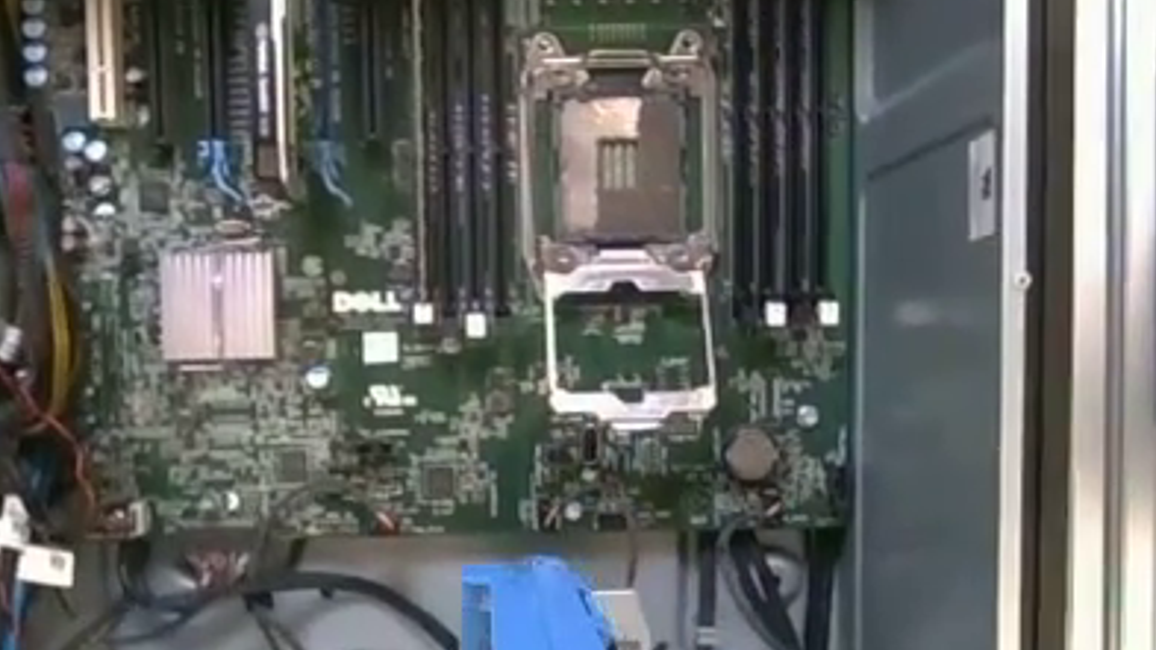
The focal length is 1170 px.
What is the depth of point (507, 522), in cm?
47.7
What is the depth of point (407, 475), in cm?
47.5
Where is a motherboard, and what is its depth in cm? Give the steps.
Pixel: (439, 75)
Edges: (54, 148), (845, 148)
Apparent size = 845 - 54 = 791 px
Physical size ≈ 31.2 cm
Distance = focal length * physical size / apparent size = 1170 * 31.2 / 791 = 46.1 cm
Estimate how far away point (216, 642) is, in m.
0.490
